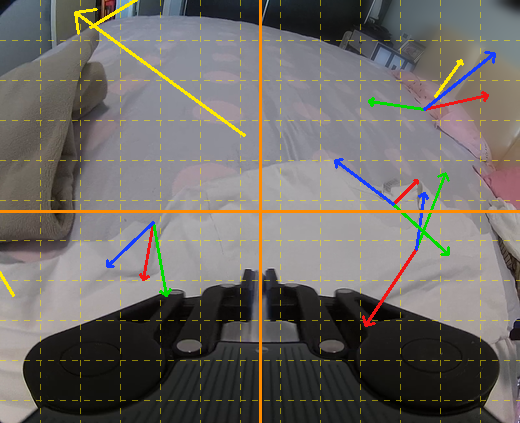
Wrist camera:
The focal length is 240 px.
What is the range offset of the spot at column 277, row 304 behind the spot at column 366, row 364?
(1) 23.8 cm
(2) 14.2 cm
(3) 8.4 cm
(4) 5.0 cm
(4)
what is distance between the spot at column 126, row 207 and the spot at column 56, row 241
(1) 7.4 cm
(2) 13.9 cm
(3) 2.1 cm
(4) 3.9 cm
(1)
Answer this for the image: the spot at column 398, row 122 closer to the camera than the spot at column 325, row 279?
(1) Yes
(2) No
(2)
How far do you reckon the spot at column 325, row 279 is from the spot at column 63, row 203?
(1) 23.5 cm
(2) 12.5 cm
(1)
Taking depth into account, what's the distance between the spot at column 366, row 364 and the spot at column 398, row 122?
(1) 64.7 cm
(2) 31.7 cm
(1)
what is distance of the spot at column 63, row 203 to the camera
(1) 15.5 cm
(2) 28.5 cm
(1)
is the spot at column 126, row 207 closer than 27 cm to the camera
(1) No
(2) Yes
(2)
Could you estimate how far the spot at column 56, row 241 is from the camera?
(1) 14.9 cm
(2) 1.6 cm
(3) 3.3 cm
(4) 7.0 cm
(1)
